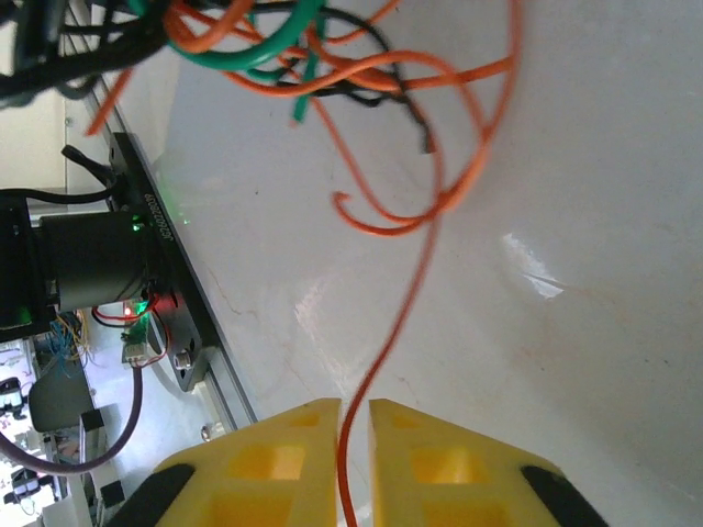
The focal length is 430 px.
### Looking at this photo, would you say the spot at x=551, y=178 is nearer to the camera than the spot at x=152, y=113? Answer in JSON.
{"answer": true}

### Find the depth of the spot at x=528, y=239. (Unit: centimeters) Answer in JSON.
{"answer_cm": 9.6}

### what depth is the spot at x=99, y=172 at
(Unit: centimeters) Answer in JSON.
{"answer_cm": 32.1}

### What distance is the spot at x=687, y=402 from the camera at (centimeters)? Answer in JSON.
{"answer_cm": 7.7}

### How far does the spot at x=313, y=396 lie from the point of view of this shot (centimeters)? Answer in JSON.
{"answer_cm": 17.6}

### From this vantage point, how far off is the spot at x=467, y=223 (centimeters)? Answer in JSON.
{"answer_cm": 10.7}

